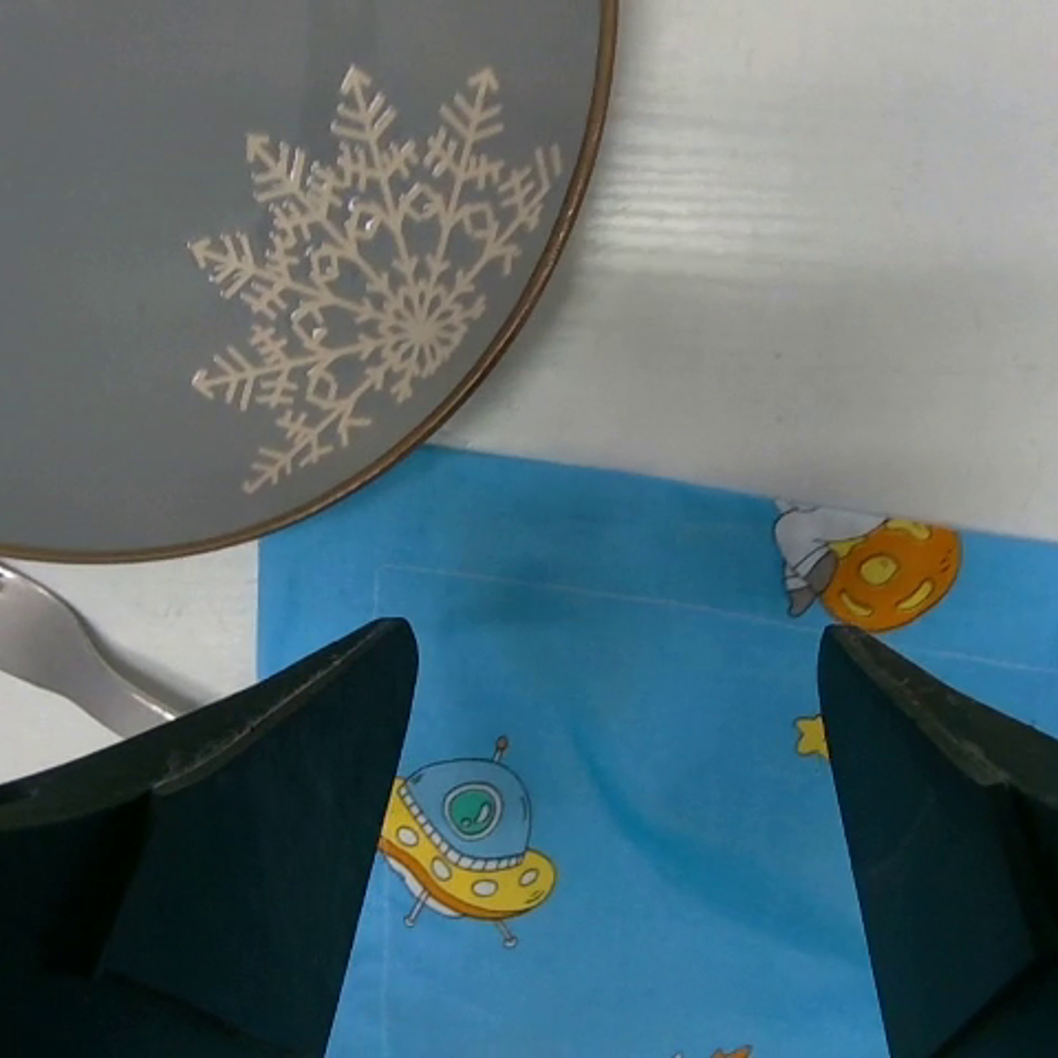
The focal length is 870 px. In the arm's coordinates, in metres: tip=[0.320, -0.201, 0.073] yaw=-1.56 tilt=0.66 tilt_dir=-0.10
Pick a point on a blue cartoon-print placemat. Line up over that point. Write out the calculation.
Blue cartoon-print placemat: pixel (609, 871)
Where the gripper would land: (606, 565)
Error right in the picture ≈ 0.000 m
Error up in the picture ≈ -0.082 m
Picture right, in the arm's axes = (cos(yaw), sin(yaw)) = (cos(-1.56), sin(-1.56)) = (0.011, -1.000)
Picture up, in the arm's axes = (-sin(yaw), cos(yaw)) = (1.000, 0.011)
Move = error right × picture right + error up × picture up = 0.000 × (0.011, -1.000) + (-0.082) × (1.000, 0.011) = (-0.082, -0.001) m
Target = tip + move = (0.320, -0.201) + (-0.082, -0.001) = (0.238, -0.202) m
Length of the move = √((-0.082)² + (-0.001)²) = 0.082 m
Lined up already (within 0.02 m)? 0.082 ≥ 0.02, so no
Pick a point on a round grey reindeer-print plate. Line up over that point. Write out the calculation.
Round grey reindeer-print plate: pixel (256, 230)
Where the gripper would land: (606, 565)
Error right in the picture ≈ -0.070 m
Error up in the picture ≈ 0.073 m
Picture right, in the arm's axes = (cos(yaw), sin(yaw)) = (cos(-1.56), sin(-1.56)) = (0.011, -1.000)
Picture up, in the arm's axes = (-sin(yaw), cos(yaw)) = (1.000, 0.011)
Move = error right × picture right + error up × picture up = -0.070 × (0.011, -1.000) + 0.073 × (1.000, 0.011) = (0.072, 0.071) m
Target = tip + move = (0.320, -0.201) + (0.072, 0.071) = (0.392, -0.130) m
Length of the move = √(0.072² + 0.071²) = 0.101 m
Lined up already (within 0.02 m)? 0.101 ≥ 0.02, so no
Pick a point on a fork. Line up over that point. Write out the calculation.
Fork: pixel (12, 622)
Where the gripper would land: (606, 565)
Error right in the picture ≈ -0.138 m
Error up in the picture ≈ -0.013 m
Picture right, in the arm's axes = (cos(yaw), sin(yaw)) = (cos(-1.56), sin(-1.56)) = (0.011, -1.000)
Picture up, in the arm's axes = (-sin(yaw), cos(yaw)) = (1.000, 0.011)
Move = error right × picture right + error up × picture up = -0.138 × (0.011, -1.000) + (-0.013) × (1.000, 0.011) = (-0.015, 0.138) m
Target = tip + move = (0.320, -0.201) + (-0.015, 0.138) = (0.305, -0.063) m
Length of the move = √((-0.015)² + 0.138²) = 0.139 m
Lined up already (within 0.02 m)? 0.139 ≥ 0.02, so no
